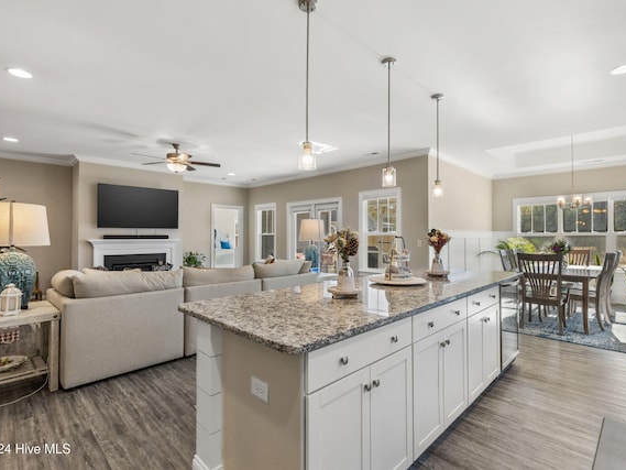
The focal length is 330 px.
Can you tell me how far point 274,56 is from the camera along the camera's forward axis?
8.75 feet

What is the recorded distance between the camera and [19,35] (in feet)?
8.03

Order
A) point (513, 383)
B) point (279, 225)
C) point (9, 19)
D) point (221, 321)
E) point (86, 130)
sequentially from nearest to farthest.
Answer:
1. point (221, 321)
2. point (9, 19)
3. point (513, 383)
4. point (86, 130)
5. point (279, 225)

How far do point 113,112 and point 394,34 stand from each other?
332 cm

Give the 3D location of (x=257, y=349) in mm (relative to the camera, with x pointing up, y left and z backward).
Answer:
(-518, 247, -1499)

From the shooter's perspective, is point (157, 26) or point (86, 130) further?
point (86, 130)

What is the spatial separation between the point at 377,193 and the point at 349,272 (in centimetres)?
414

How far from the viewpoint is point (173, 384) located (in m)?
2.94

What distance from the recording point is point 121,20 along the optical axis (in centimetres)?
226

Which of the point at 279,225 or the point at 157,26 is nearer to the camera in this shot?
the point at 157,26

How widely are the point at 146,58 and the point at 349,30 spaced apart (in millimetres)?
1684

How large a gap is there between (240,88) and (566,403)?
154 inches

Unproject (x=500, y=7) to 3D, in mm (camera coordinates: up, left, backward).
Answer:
(1426, -1174, -2023)

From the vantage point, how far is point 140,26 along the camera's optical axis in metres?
2.33

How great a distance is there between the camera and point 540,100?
3.41 meters

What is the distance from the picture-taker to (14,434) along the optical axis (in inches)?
88.4

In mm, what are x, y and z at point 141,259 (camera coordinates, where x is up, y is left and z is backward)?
(-475, 3357, -6572)

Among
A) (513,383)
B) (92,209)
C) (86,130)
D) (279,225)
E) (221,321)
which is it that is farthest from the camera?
(279,225)

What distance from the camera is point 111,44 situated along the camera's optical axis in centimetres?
255

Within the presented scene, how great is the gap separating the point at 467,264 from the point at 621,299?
2.79 metres

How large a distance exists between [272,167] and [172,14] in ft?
15.4

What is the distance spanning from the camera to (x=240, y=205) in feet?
29.2

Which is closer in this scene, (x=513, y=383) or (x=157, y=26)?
(x=157, y=26)
